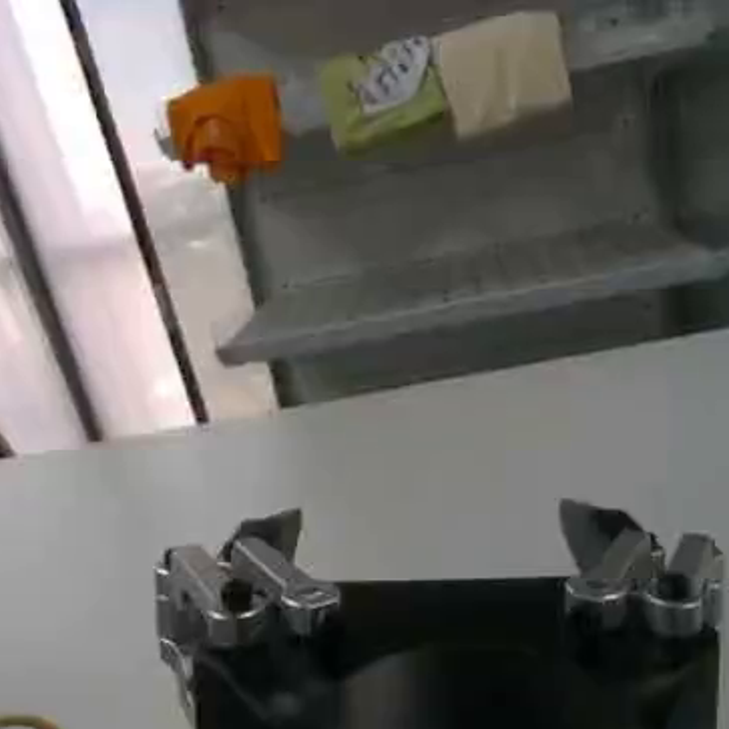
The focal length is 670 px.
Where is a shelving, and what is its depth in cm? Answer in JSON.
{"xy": [613, 260], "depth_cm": 121.0}
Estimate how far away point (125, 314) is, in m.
1.854
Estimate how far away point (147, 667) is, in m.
0.334
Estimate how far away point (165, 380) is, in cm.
190.9
